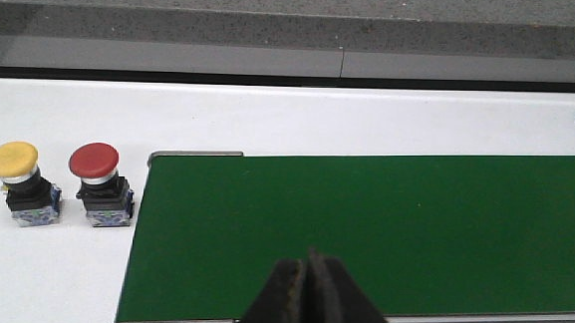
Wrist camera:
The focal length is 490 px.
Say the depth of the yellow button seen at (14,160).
Approximately 39.5 centimeters

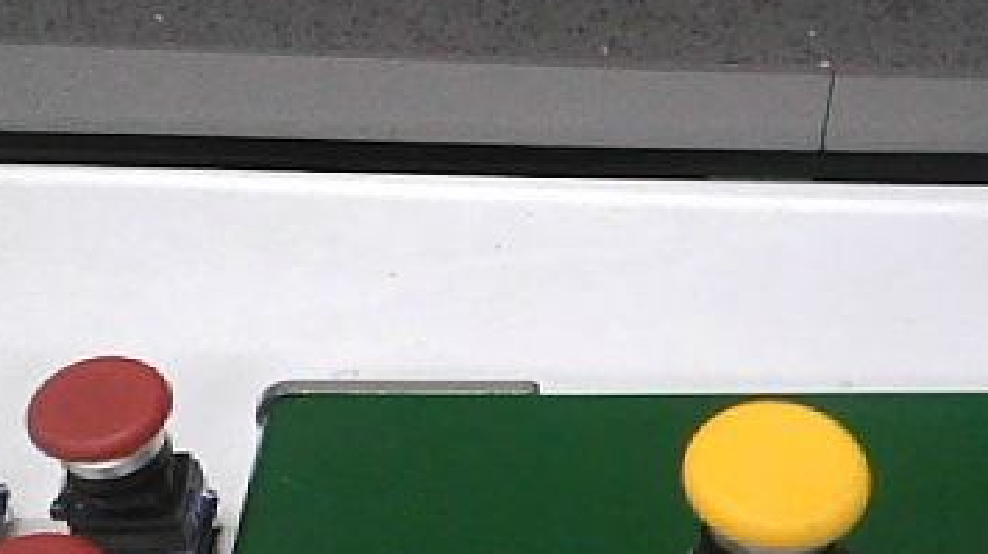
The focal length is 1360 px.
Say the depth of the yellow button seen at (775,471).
Approximately 27.5 centimeters

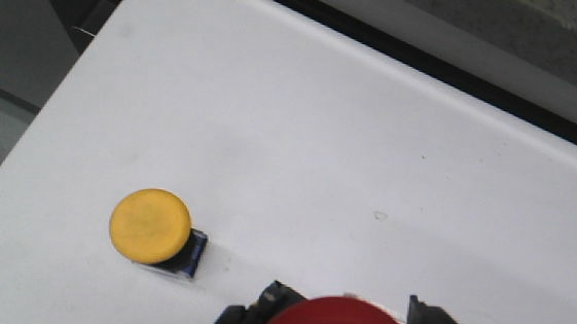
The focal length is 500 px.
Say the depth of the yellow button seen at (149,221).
Approximately 24.6 centimeters

